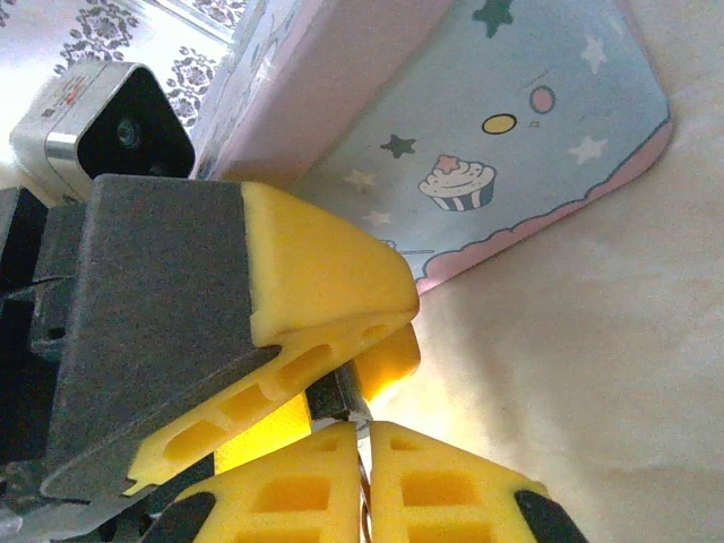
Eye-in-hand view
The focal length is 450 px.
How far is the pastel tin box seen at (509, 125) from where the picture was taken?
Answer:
About 8.5 cm.
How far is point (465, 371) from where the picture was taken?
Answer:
About 12.2 cm.
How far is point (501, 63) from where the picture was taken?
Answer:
About 7.5 cm.
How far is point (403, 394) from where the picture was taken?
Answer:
About 14.0 cm.
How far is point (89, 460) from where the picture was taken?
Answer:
About 6.3 cm.
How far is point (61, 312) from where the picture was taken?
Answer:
About 8.5 cm.
